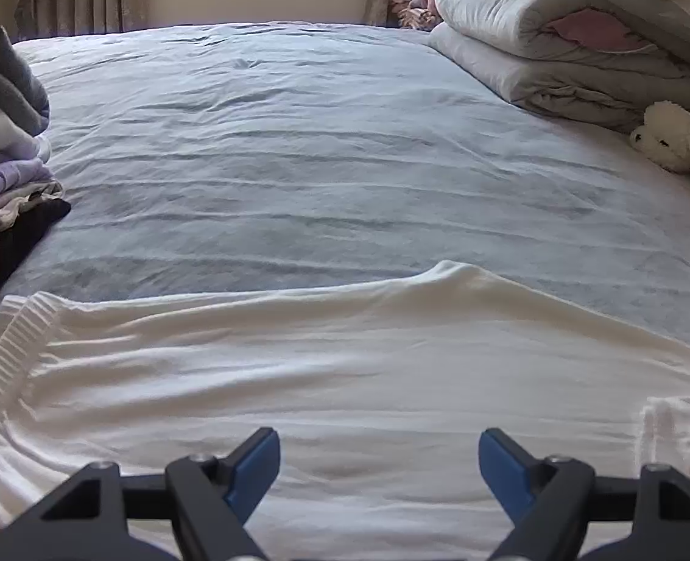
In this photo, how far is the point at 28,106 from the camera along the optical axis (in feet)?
0.946

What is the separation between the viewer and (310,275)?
27.6 centimetres

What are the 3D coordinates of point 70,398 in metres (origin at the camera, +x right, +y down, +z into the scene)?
(-0.127, 0.050, 0.176)

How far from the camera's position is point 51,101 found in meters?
0.594

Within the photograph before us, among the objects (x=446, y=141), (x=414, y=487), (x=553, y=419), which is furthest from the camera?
(x=446, y=141)

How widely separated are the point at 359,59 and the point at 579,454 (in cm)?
85.9

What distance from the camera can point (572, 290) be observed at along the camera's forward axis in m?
0.291

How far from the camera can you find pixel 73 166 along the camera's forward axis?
0.388 metres

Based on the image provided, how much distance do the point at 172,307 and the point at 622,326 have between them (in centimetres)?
26.1

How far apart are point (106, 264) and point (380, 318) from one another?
17.9cm

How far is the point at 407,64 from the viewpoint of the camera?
0.856 m

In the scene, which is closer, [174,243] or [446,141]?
[174,243]

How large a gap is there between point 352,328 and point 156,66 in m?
0.781

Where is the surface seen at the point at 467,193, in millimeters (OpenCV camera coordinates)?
(108, -79, 391)

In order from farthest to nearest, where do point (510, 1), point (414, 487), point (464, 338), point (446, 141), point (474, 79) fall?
point (474, 79)
point (510, 1)
point (446, 141)
point (464, 338)
point (414, 487)

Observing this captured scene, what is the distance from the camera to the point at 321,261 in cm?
28.8

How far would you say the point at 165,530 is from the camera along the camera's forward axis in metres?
0.136

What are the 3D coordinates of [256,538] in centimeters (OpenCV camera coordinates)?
(-3.4, 9.2, 14.4)

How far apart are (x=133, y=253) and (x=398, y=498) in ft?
0.740

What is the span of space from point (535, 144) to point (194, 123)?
0.419m

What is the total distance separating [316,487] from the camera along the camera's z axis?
16.3cm

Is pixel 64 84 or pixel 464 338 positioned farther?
pixel 64 84

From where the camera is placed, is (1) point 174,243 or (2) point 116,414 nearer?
(2) point 116,414
